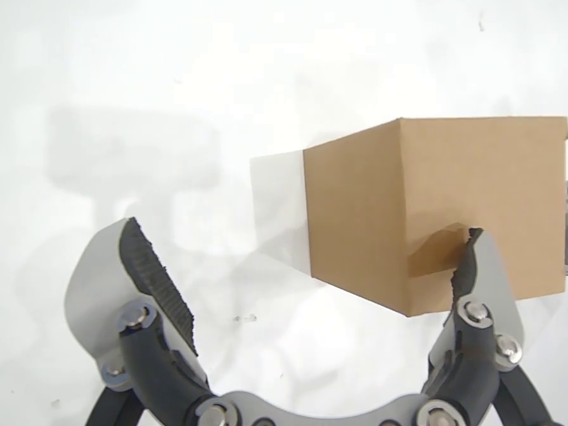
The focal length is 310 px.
Input: how wide would u say the carton is
Give it in meters.
Output: 0.080
Input: What is the longest measurement of the carton (meters)?
Output: 0.128
Input: At what distance from the camera does the carton appear (meters)?
Output: 0.121
